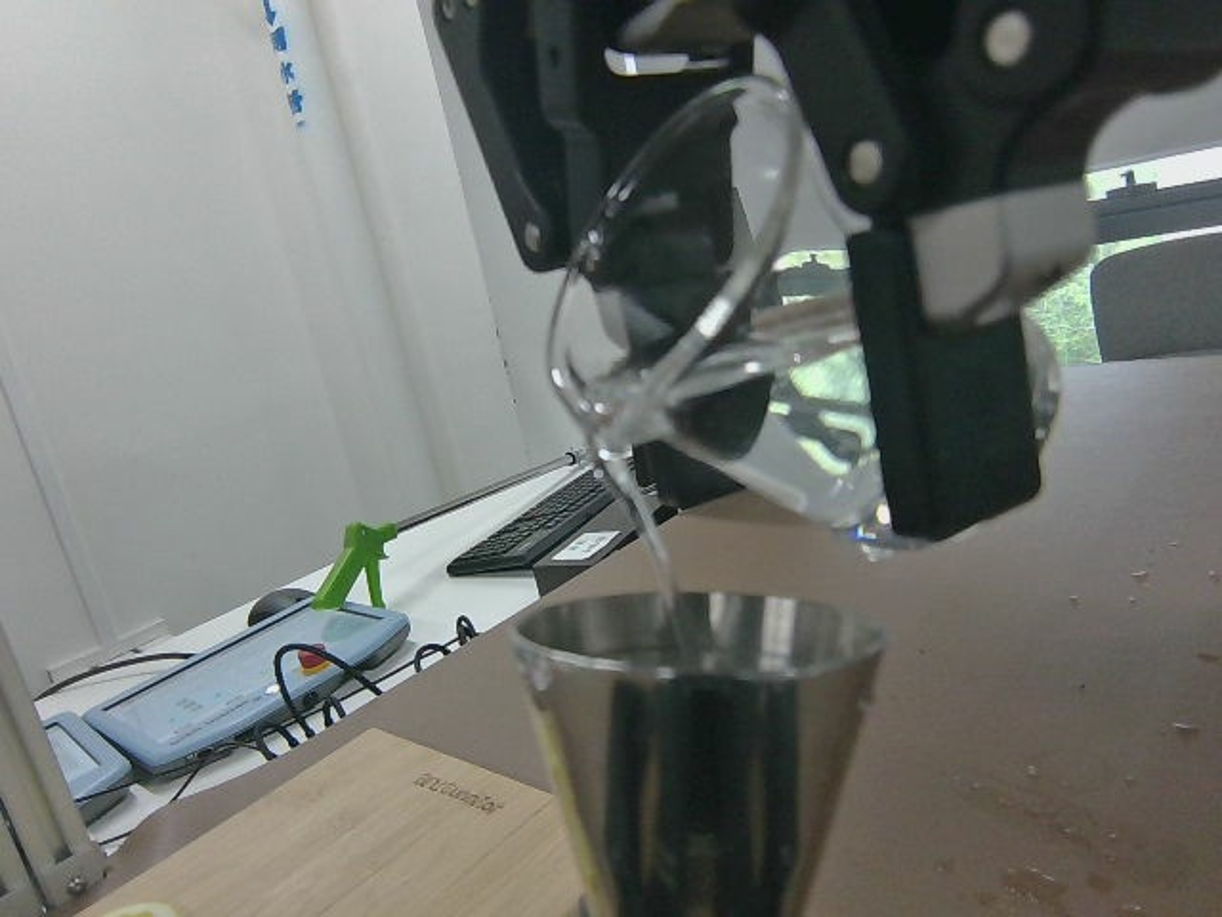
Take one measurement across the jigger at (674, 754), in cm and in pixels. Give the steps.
Real size ≈ 4.8 cm
Edge pixels: (545, 754), (848, 754)
Size in the image = 848 − 545 = 303 px
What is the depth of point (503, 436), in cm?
251.1
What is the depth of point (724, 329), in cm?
13.4
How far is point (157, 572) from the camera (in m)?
2.419
